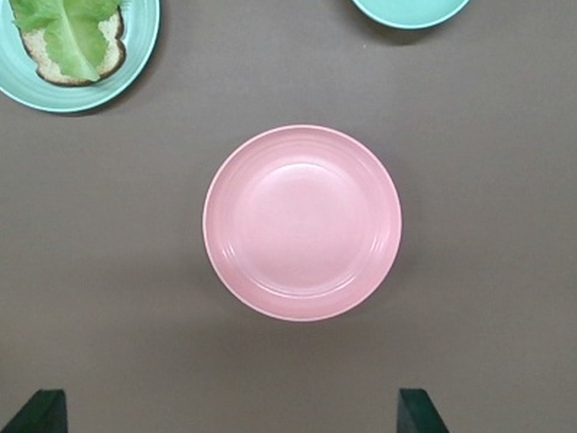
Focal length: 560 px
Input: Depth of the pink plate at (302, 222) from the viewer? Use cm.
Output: 58.4
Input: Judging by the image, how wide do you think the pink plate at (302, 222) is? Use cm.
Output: 19.8
